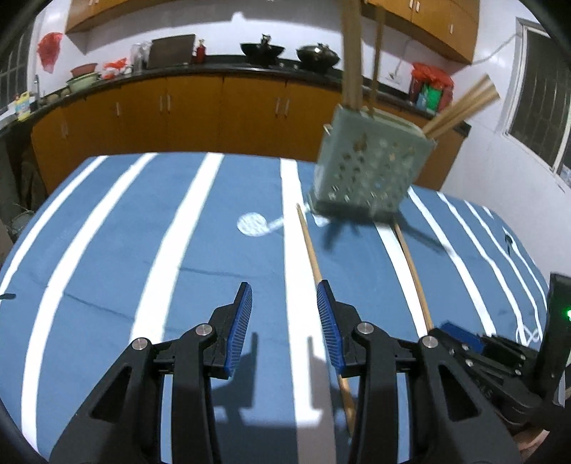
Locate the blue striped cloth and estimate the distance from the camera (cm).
[107, 250], 18.7 cm
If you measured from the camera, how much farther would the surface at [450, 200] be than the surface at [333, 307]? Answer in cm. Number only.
36.3
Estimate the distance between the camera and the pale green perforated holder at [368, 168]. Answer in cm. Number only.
24.3
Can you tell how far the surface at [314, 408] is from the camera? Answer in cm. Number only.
12.4
